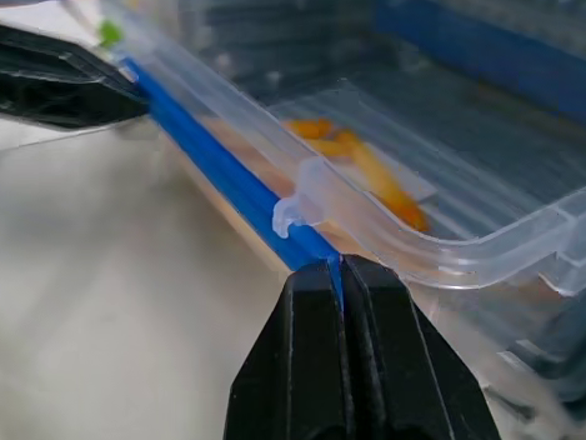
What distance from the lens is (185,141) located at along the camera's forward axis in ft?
0.538

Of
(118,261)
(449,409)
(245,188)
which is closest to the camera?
(449,409)

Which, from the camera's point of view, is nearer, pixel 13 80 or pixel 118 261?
pixel 13 80

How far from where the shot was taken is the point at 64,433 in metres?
0.168

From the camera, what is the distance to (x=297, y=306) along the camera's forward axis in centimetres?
7.1

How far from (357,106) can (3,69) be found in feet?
0.646

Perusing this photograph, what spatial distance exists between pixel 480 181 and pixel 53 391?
0.684 feet

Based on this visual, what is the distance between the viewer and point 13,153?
33.5 centimetres

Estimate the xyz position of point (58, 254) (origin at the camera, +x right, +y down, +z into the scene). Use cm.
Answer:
(-11.8, 1.7, 25.1)

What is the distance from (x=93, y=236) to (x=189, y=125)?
131 millimetres

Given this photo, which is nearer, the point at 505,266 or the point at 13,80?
the point at 505,266

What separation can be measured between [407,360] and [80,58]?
16.0cm

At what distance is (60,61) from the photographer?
0.170 meters

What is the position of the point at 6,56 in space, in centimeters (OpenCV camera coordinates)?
(-9.3, -5.3, 16.6)

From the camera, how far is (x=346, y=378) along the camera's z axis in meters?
0.062

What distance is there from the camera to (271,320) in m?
0.074

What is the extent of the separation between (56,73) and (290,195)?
93 mm

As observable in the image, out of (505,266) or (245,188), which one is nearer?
(505,266)

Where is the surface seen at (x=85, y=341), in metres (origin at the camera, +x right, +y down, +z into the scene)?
(-0.086, 0.051, 0.204)

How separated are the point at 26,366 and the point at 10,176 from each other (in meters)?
0.164

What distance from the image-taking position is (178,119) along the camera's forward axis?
0.538 feet

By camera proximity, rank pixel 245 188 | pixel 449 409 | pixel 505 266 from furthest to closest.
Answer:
pixel 245 188 > pixel 505 266 > pixel 449 409

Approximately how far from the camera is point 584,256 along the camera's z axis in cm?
11.4
